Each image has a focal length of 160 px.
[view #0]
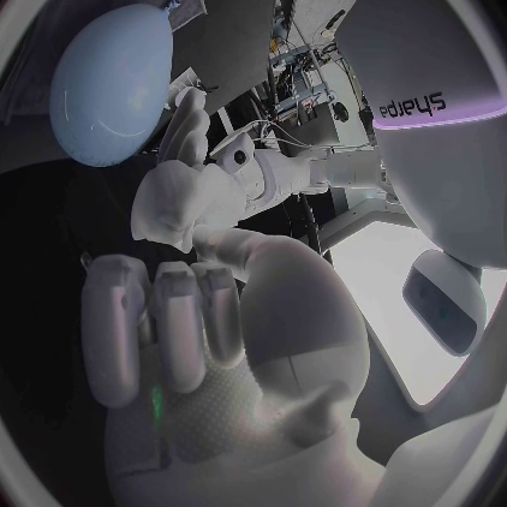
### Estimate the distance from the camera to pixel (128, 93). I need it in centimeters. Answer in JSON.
{"estimate_cm": 10.8}

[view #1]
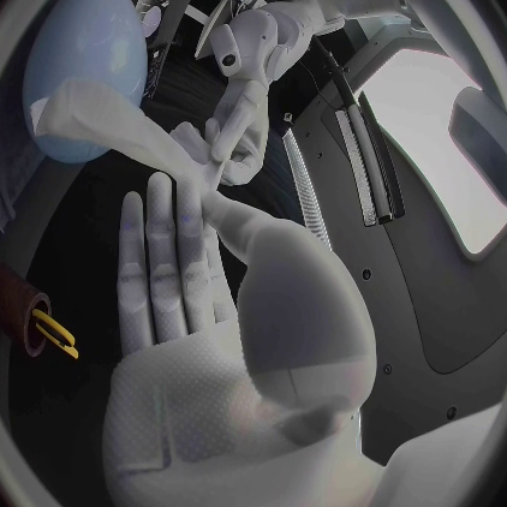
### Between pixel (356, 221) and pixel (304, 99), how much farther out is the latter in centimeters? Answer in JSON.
{"estimate_cm": 78.8}

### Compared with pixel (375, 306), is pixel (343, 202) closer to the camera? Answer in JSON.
{"estimate": false}

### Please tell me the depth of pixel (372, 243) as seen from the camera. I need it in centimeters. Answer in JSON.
{"estimate_cm": 125.8}

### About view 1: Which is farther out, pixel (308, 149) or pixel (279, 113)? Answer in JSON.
{"estimate": "pixel (279, 113)"}

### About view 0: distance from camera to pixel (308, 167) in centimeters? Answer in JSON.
{"estimate_cm": 42.6}

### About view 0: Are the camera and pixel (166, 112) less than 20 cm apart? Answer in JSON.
{"estimate": false}

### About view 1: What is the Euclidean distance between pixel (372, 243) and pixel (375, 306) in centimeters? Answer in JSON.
{"estimate_cm": 45.8}

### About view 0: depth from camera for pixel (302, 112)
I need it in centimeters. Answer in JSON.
{"estimate_cm": 127.3}

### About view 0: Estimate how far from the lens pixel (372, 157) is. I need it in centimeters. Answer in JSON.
{"estimate_cm": 34.8}

